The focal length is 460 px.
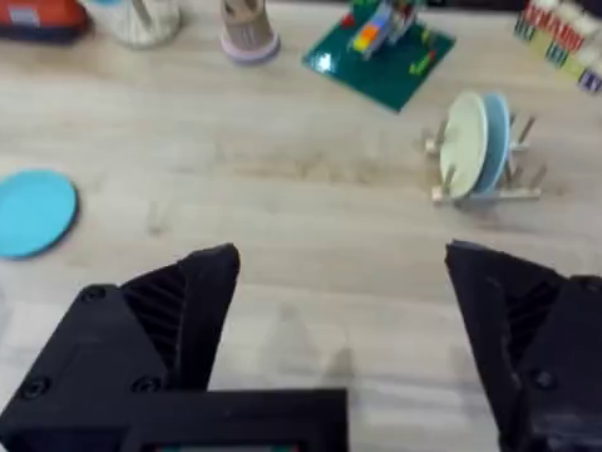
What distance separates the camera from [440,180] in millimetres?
547

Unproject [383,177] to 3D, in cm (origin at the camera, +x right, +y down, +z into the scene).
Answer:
(10.1, -5.9, 55.4)

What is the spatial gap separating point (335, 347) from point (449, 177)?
22.0 cm

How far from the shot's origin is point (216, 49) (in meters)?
0.666

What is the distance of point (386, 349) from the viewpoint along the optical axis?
470 mm

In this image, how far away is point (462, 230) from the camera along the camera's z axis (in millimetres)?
516

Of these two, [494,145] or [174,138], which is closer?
[494,145]

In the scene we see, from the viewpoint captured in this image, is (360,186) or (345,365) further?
(360,186)

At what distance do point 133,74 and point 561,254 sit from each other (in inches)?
23.62

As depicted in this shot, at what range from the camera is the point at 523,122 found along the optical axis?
0.573 meters

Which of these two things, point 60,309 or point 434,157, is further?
point 434,157

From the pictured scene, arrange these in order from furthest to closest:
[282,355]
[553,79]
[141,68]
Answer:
[141,68], [553,79], [282,355]

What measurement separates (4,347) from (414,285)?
43.7cm

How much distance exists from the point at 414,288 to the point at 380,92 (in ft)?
0.900

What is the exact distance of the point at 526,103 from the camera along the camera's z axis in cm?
58.6

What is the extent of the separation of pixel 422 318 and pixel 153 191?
349mm

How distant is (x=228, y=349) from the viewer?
0.485m

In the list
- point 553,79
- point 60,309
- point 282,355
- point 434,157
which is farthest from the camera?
point 553,79

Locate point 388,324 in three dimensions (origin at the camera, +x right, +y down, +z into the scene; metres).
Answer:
(0.092, 0.104, 0.480)

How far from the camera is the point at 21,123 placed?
0.634m

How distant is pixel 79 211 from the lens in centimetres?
56.9

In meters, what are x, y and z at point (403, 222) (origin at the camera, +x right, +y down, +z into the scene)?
(0.119, -0.004, 0.527)

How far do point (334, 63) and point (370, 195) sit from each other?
0.214 m
